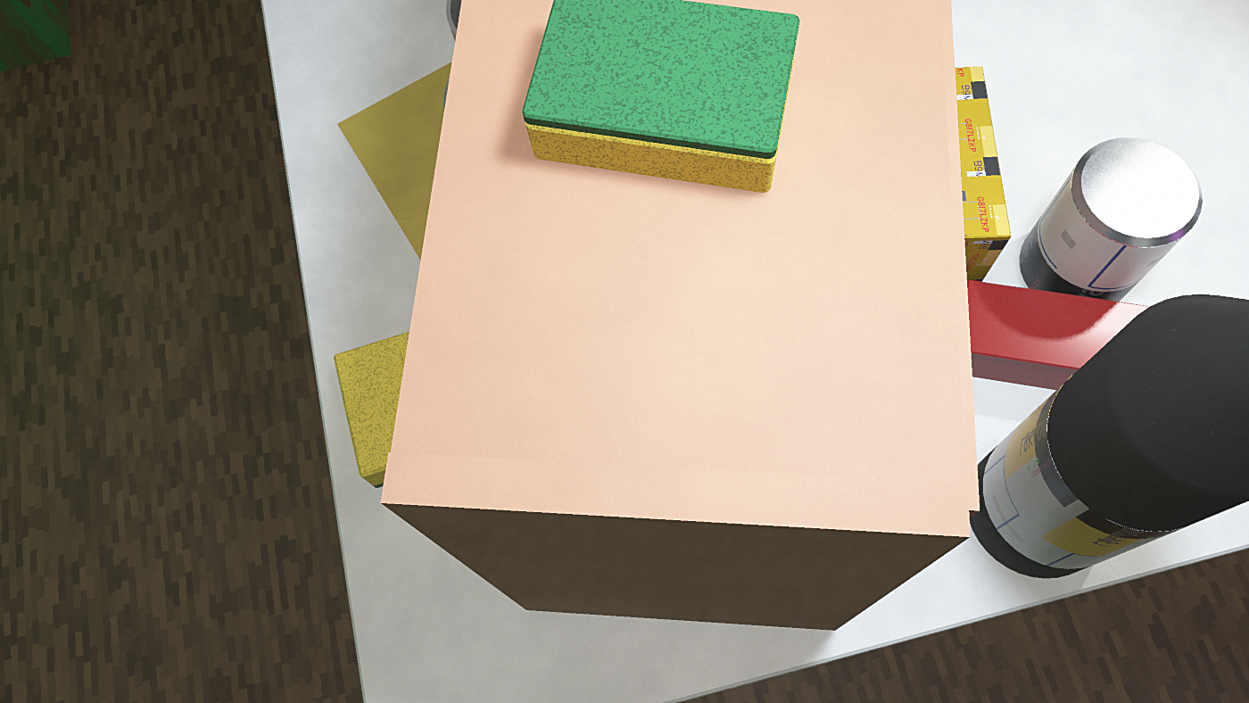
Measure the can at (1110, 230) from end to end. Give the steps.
Real span ≈ 10.4 cm
Edge pixels: (1067, 293), (1167, 148)
Span in the image = √((1167 − 1067)² + (293 − 148)²) = 176 px
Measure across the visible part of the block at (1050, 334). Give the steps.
Real span ≈ 6.1 cm
Edge pixels: (1043, 387), (1057, 292)
Span in the image = √((1057 − 1043)² + (387 − 292)²) = 96 px
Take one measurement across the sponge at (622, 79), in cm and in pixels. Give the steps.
Real span ≈ 8.9 cm
Edge pixels: (535, 67), (785, 104)
Span in the image = √((785 − 535)² + (104 − 67)²) = 253 px
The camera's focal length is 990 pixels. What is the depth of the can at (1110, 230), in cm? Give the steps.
Distance from the camera = focal length × real span ÷ span in the image = 990 × 10.4 ÷ 176 = 58.5 cm
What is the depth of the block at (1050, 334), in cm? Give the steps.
Distance from the camera = focal length × real span ÷ span in the image = 990 × 6.1 ÷ 96 = 62.9 cm
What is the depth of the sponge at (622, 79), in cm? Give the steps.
Distance from the camera = focal length × real span ÷ span in the image = 990 × 8.9 ÷ 253 = 34.8 cm
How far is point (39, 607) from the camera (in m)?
1.467
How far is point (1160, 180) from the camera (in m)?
0.584
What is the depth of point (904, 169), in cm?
36.3
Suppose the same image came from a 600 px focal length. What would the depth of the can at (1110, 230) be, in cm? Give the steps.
Distance from the camera = focal length × real span ÷ span in the image = 600 × 10.4 ÷ 176 = 35.5 cm
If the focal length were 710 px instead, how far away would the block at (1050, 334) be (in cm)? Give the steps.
Distance from the camera = focal length × real span ÷ span in the image = 710 × 6.1 ÷ 96 = 45.1 cm
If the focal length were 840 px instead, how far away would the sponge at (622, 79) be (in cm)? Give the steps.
Distance from the camera = focal length × real span ÷ span in the image = 840 × 8.9 ÷ 253 = 29.5 cm
